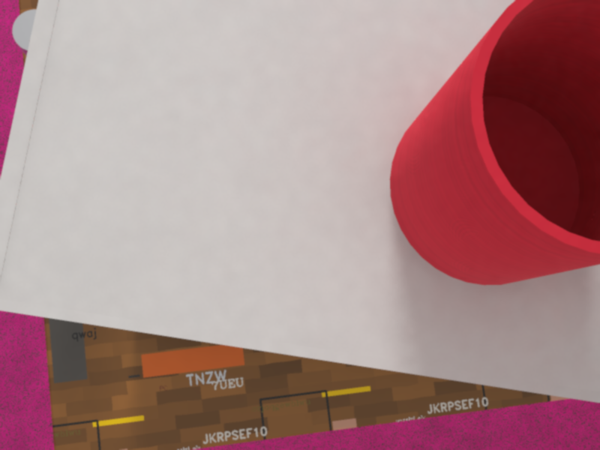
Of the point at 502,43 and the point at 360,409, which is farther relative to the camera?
the point at 360,409

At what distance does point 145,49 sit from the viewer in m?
0.306

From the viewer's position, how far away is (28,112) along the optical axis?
299mm

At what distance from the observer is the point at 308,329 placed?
0.296 meters

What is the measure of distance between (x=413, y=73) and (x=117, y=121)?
4.48 inches

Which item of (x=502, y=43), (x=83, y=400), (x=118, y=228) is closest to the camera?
(x=502, y=43)

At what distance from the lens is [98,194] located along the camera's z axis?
29.7 centimetres

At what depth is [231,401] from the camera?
2.475ft

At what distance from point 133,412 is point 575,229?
541mm

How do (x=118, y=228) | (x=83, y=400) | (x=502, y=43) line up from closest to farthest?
(x=502, y=43)
(x=118, y=228)
(x=83, y=400)

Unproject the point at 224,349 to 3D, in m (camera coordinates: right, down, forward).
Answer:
(-0.070, 0.116, 0.760)

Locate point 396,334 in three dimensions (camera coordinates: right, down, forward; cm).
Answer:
(3.5, 4.0, 29.9)

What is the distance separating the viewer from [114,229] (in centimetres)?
29.6

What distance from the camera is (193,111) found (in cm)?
30.4

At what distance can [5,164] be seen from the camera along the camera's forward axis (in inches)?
11.62

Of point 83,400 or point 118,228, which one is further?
point 83,400

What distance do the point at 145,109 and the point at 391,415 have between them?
53.2 cm

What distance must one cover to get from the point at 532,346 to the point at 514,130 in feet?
0.268

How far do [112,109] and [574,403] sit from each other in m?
1.381

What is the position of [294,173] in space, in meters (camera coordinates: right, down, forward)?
(-0.002, -0.019, 0.304)

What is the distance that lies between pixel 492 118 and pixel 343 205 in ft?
0.217

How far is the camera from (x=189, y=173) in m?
0.301
